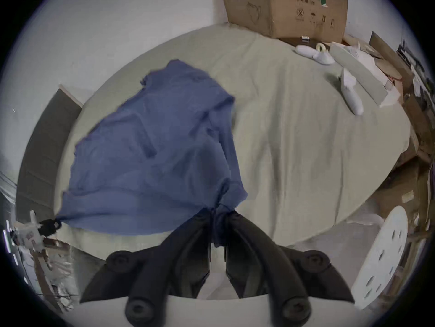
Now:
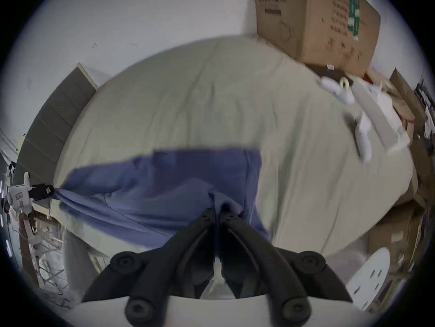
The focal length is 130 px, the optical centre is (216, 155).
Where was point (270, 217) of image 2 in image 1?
[268, 185]
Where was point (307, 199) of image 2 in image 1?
[306, 160]
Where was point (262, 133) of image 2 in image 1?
[243, 102]
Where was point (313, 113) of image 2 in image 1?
[294, 77]
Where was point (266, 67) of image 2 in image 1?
[239, 46]
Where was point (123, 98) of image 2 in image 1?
[106, 106]
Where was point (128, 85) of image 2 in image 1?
[109, 93]
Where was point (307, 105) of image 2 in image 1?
[286, 71]
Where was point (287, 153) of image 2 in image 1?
[273, 116]
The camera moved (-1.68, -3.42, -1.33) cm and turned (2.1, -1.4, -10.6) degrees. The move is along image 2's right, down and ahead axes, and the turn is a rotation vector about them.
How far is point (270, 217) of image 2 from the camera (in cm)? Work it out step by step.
Same point in image 1: (268, 185)
Lens distortion: too large to triangulate
Depth ≈ 17.1 cm
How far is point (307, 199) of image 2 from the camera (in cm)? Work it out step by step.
Same point in image 1: (306, 160)
Lens distortion: too large to triangulate
Depth ≈ 16.9 cm
